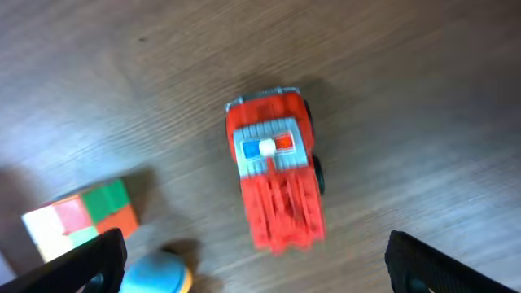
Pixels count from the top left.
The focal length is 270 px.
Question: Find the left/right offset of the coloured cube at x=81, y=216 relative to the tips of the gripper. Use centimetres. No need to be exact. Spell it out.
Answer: thirteen centimetres to the left

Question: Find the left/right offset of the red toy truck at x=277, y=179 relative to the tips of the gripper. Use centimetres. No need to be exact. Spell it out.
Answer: one centimetre to the right

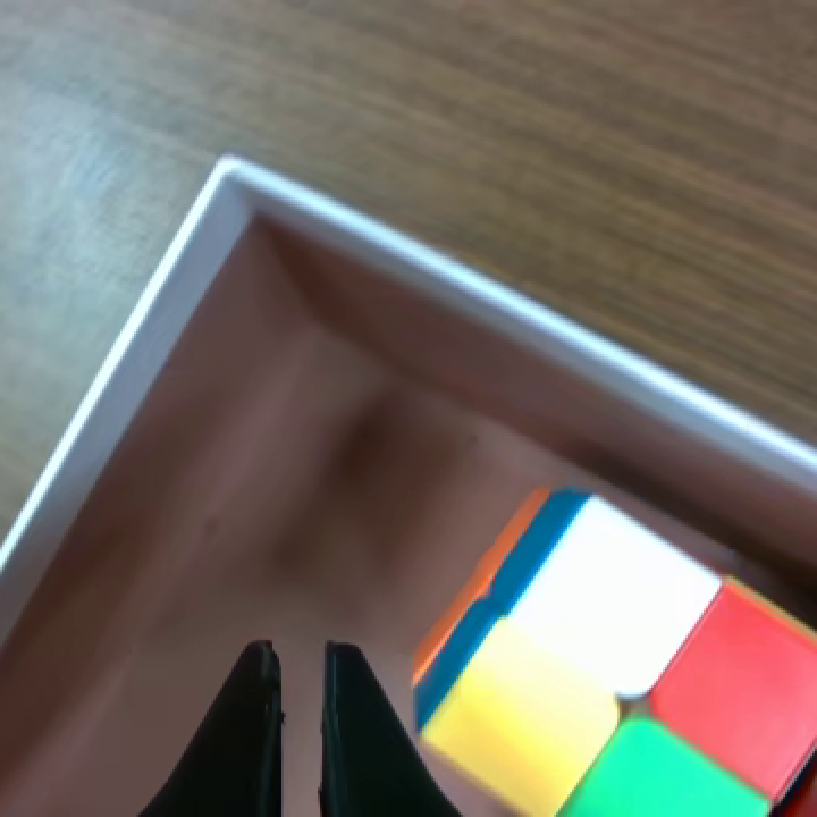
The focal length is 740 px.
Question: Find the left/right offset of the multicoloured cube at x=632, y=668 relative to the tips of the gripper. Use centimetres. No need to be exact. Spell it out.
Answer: five centimetres to the right

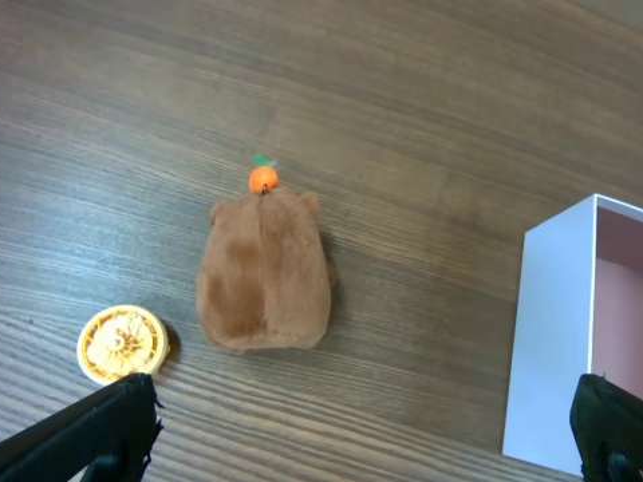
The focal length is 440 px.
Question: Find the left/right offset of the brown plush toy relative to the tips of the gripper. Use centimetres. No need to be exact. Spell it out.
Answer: six centimetres to the left

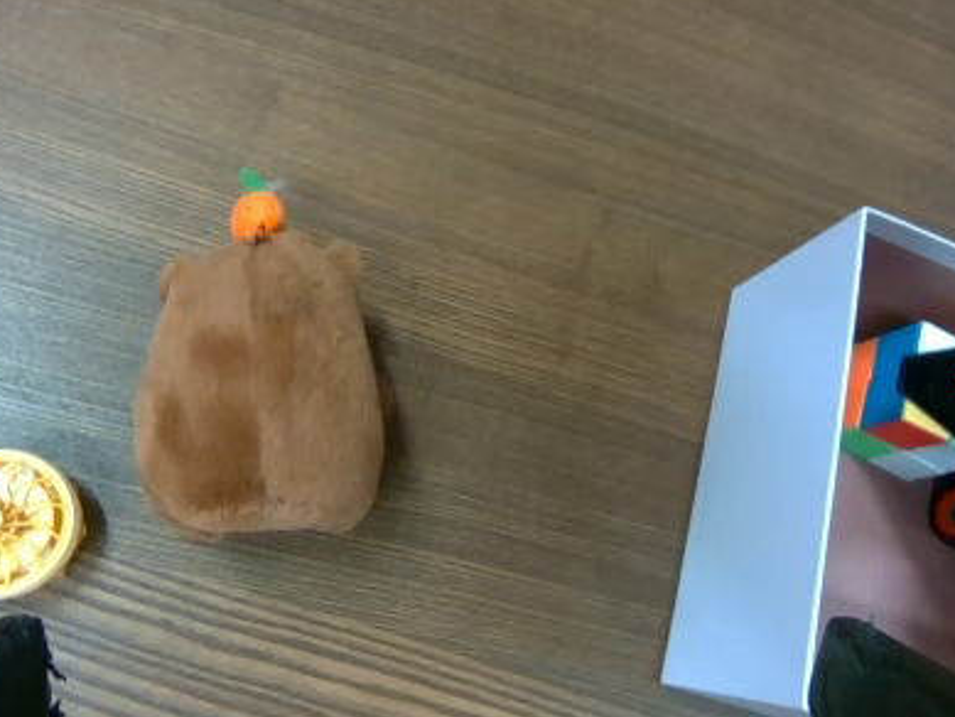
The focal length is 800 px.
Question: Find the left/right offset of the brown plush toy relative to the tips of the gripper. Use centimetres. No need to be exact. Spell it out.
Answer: six centimetres to the left

